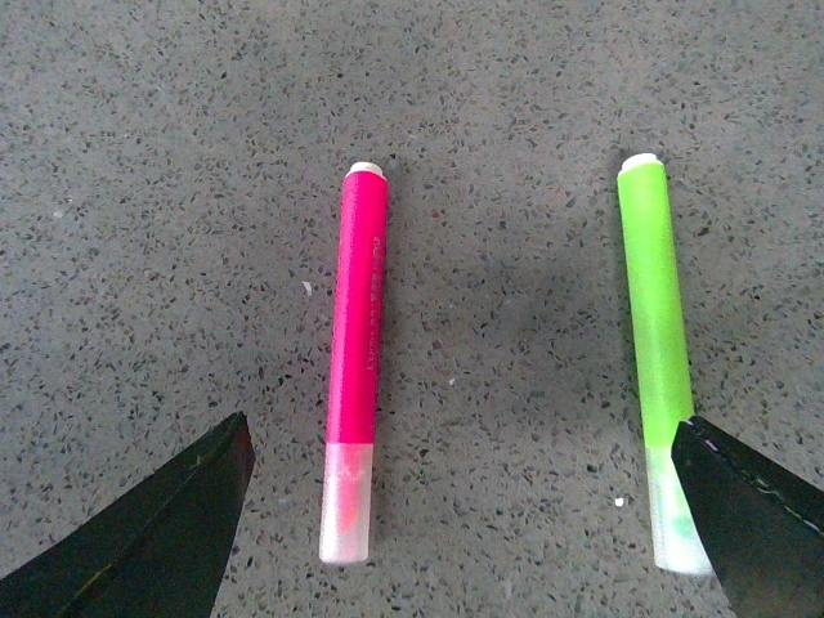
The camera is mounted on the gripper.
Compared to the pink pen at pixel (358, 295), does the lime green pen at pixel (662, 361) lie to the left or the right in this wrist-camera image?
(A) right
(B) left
A
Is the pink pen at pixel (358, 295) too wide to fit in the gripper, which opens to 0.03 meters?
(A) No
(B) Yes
A
